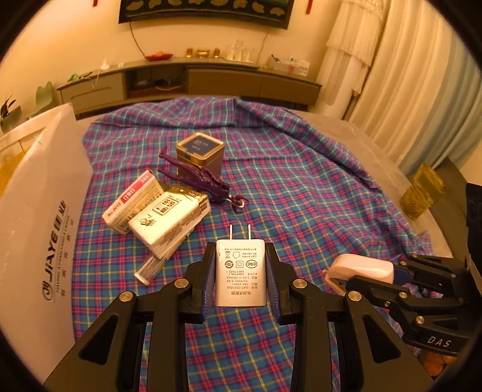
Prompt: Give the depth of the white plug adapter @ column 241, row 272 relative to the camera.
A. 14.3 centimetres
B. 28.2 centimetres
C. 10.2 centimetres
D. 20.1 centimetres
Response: C. 10.2 centimetres

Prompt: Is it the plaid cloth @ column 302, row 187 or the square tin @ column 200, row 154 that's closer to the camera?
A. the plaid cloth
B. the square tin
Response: B. the square tin

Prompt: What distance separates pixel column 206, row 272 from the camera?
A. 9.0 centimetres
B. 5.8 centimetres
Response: A. 9.0 centimetres

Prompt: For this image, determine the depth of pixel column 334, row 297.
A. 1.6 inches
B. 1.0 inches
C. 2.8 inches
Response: C. 2.8 inches

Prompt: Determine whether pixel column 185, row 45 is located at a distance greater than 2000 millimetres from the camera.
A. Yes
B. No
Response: B. No

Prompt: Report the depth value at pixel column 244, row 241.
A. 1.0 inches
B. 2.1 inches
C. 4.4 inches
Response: C. 4.4 inches

